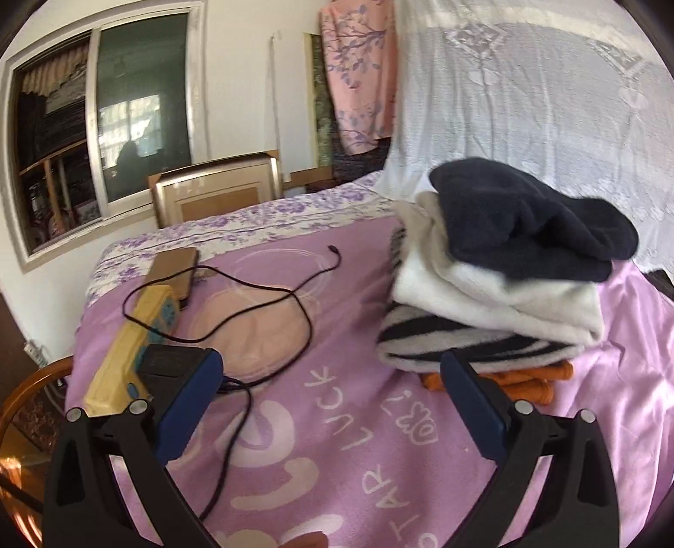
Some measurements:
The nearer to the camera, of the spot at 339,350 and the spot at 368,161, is the spot at 339,350.
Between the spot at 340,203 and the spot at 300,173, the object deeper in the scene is the spot at 300,173.
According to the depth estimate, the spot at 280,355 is 24 centimeters from the camera.
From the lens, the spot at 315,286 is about 34 centimeters away.
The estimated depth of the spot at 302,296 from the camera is 33 centimeters.
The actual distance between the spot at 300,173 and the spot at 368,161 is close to 38 centimeters.
